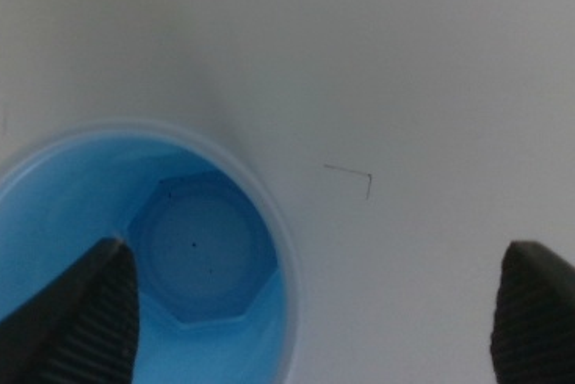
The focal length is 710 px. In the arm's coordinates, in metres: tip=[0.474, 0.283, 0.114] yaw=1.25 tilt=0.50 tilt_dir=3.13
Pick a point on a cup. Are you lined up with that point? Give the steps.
Cup: pixel (196, 243)
Where the gripper would land: (352, 243)
Offset right in the image ~ -0.045 m
Offset up in the image ~ 0.000 m
Image right, in the arm's axes = (cos(yaw), sin(yaw)) = (cos(1.25), sin(1.25)) = (0.315, 0.949)
Image up, in the arm's axes = (-sin(yaw), cos(yaw)) = (-0.949, 0.315)
Move = offset right * image right + offset up * image up = -0.045 * (0.315, 0.949) + 0.000 * (-0.949, 0.315) = (-0.014, -0.043) m
Goal = tip + move = (0.474, 0.283) + (-0.014, -0.043) = (0.460, 0.240) m
Length of the move = sqrt((-0.014)**2 + (-0.043)**2) = 0.045 m
Lined up (within 0.02 m)? 0.045 >= 0.02, so no
